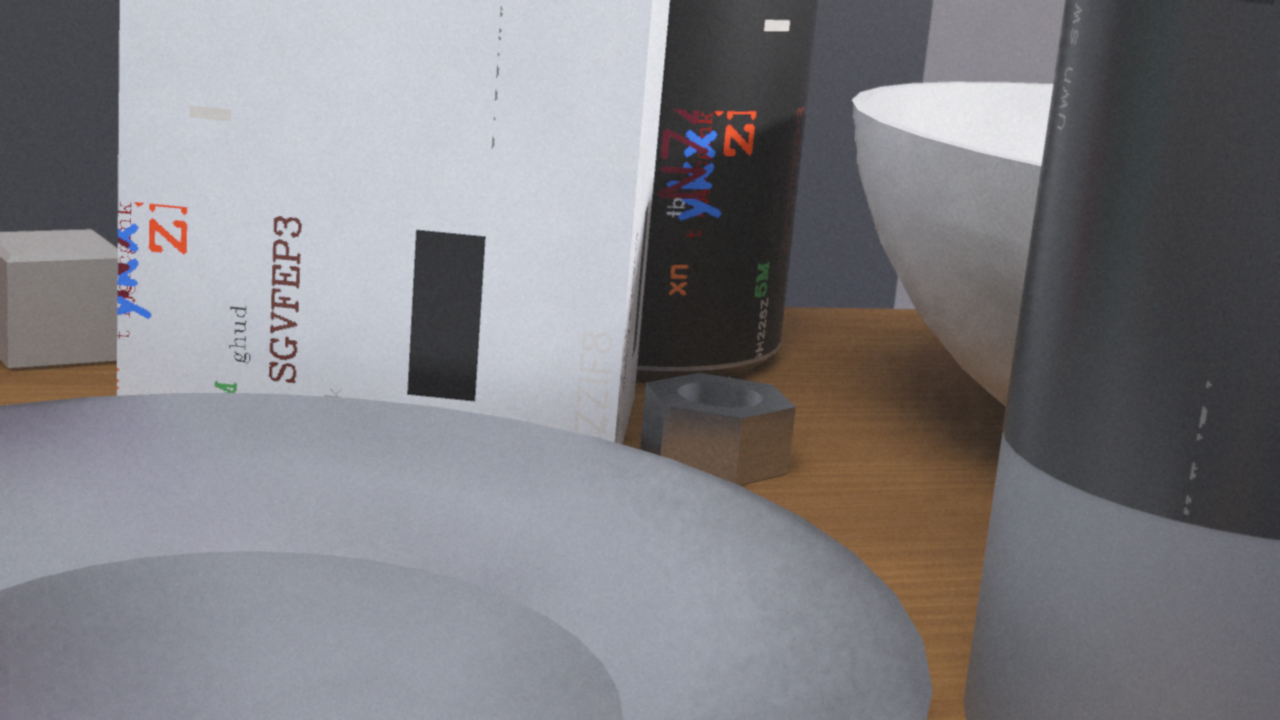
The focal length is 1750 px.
Question: what depth is the nut @ <719, 432> at
Answer: 323 mm.

Question: what depth is the cube @ <57, 300> at
Answer: 355 mm.

Question: what depth is the surface at <669, 47> at
Answer: 364 mm.

Question: what depth is the surface at <521, 470> at
Answer: 280 mm.

Question: what depth is the surface at <448, 462> at
Answer: 283 mm.

Question: what depth is the surface at <481, 385> at
Answer: 309 mm.

Question: Please verify whether the lens is less than 270 mm from the surface at <1243, 655>. Return a boolean.
Answer: True

